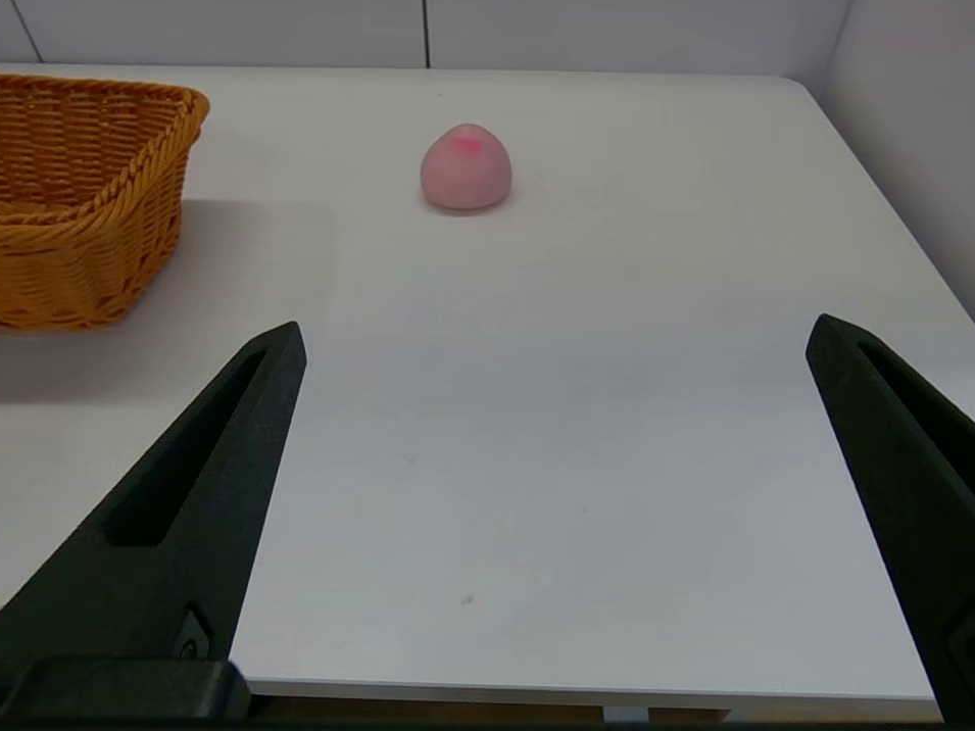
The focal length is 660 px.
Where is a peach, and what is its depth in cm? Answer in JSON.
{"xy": [467, 166], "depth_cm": 45.2}
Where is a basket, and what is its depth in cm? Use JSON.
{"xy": [2, 190], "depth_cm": 46.9}
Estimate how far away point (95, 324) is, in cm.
37.9
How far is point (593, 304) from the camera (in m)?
0.398
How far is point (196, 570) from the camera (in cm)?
7.7
